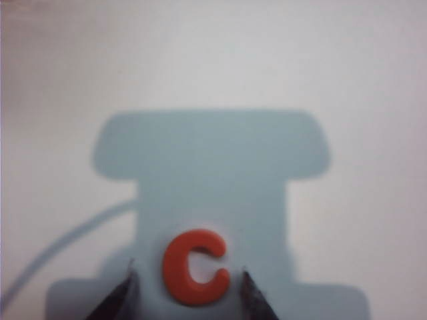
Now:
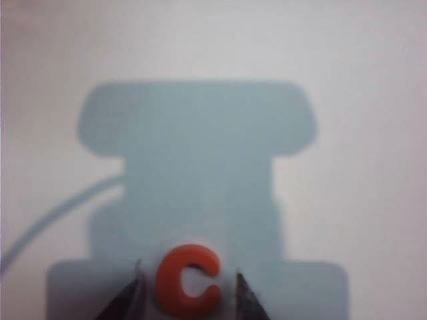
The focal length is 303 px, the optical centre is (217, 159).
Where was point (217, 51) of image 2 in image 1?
[218, 20]
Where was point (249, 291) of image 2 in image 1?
on the gripper
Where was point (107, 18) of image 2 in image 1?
out of view
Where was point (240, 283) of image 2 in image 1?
on the gripper
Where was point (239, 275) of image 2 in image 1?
on the gripper
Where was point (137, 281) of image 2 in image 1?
on the gripper
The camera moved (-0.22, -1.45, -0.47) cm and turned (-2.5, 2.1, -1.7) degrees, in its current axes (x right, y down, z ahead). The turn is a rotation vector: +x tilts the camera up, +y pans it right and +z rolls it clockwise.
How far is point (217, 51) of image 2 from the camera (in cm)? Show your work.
In image 1: (218, 20)
Lens distortion: small
Corrected for the turn = (218, 20) rotated by (2.5, -2.1, 1.7) degrees = (211, 4)
Parallax in y = 4 − 51 = -47 px
Pixels from centre = 4 − 159 = -155 px
Depth = (focal length × move down − pixels from centre × move ahead) ÷ parallax = (303 × (-1.45) − (-155) × (-0.47)) ÷ (-47) = (-439.35 − 72.85) ÷ (-47) = -512.2 ÷ (-47) = 10.9 cm
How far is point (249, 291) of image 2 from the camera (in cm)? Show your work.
In image 1: it moves with the camera, so can't triangulate
Estimated depth ≈ 8.5 cm
